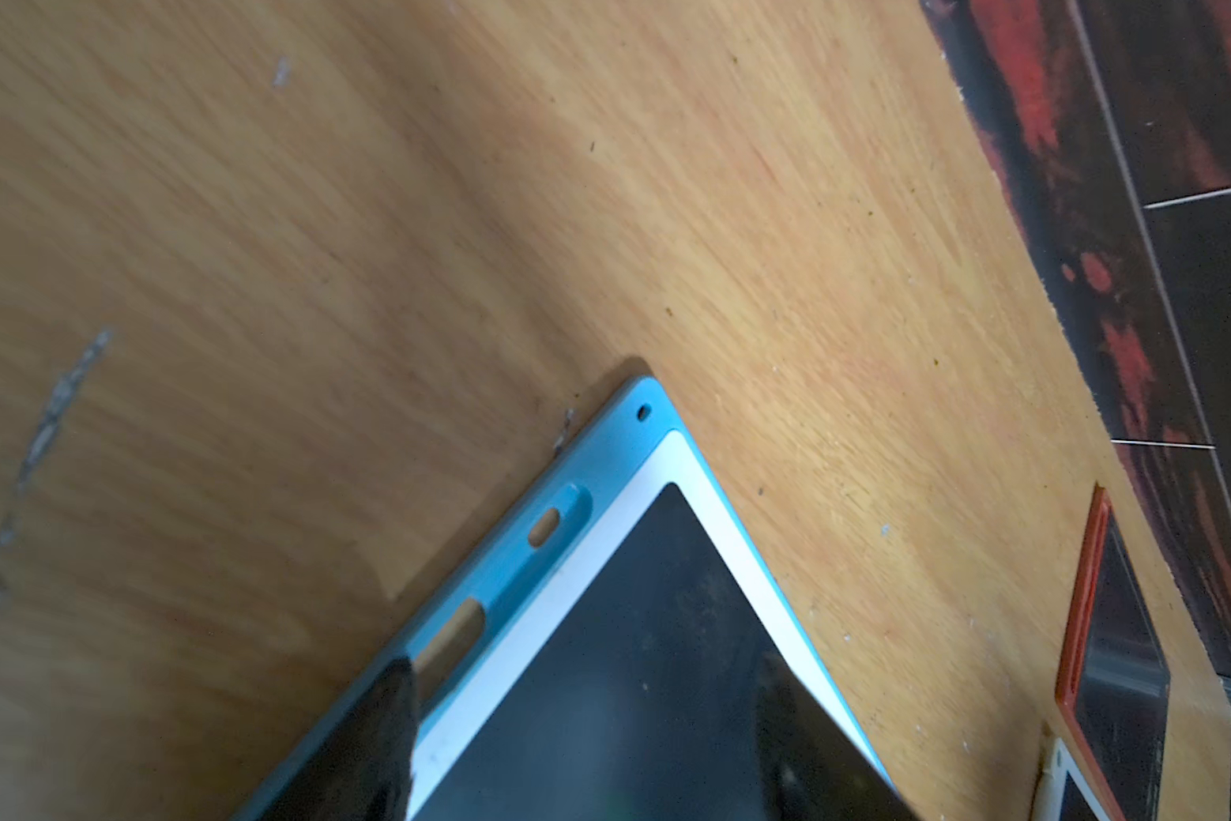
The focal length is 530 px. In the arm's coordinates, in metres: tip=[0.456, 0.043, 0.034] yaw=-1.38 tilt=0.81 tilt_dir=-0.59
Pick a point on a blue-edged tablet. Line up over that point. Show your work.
Blue-edged tablet: at (585, 740)
Where the gripper would land: (513, 642)
Offset right in the picture ≈ 0.018 m
Offset up in the picture ≈ -0.024 m
Picture right, in the arm's axes = (cos(yaw), sin(yaw)) = (cos(-1.38), sin(-1.38)) = (0.190, -0.982)
Picture up, in the arm's axes = (-sin(yaw), cos(yaw)) = (0.982, 0.190)
Move = offset right × picture right + offset up × picture up = 0.018 × (0.190, -0.982) + (-0.024) × (0.982, 0.190) = (-0.020, -0.022) m
Goal = tip + move = (0.456, 0.043) + (-0.020, -0.022) = (0.436, 0.021) m
Distance to move = √((-0.020)² + (-0.022)²) = 0.030 m
Lined up before moving (within 0.02 m)? 0.030 ≥ 0.02, so no
